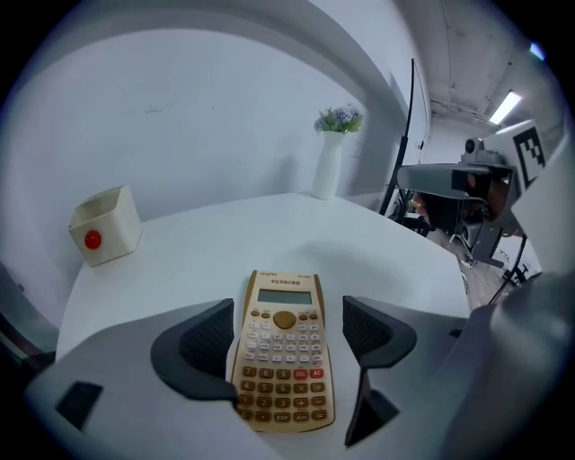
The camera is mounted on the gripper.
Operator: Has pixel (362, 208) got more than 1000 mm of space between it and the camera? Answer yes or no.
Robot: No.
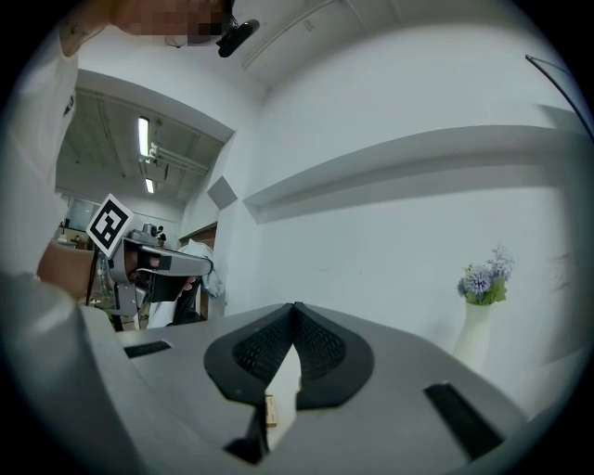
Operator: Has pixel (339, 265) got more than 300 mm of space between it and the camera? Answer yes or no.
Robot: Yes.
